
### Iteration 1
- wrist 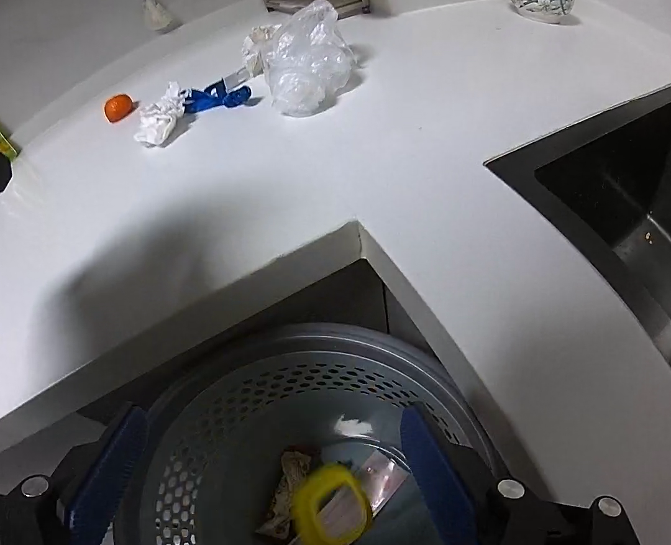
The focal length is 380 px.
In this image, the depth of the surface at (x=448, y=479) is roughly 8.0 cm.
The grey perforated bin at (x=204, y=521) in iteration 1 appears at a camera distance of 27.6 cm.

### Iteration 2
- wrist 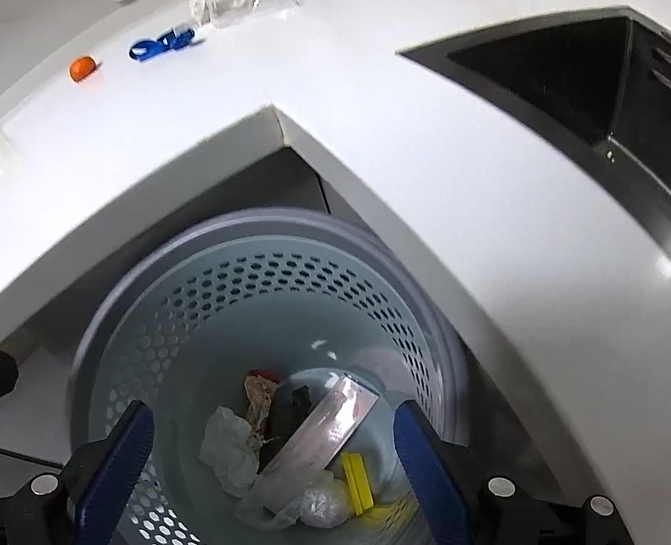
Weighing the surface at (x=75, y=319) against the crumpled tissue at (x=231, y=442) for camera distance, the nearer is the surface at (x=75, y=319).
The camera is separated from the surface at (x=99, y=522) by 6.0 cm.
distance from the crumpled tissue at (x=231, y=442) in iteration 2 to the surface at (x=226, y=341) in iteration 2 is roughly 10.5 cm
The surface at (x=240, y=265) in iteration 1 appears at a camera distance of 21.3 cm.
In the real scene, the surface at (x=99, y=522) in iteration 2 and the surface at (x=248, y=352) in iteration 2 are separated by 33.5 cm, point to point.
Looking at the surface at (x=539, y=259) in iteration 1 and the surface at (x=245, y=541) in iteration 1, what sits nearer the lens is the surface at (x=539, y=259) in iteration 1.
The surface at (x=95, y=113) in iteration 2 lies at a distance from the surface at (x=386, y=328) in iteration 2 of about 33.5 cm.
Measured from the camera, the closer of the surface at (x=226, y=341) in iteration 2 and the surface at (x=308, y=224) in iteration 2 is the surface at (x=308, y=224) in iteration 2.
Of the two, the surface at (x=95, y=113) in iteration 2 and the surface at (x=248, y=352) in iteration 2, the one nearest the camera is the surface at (x=95, y=113) in iteration 2.
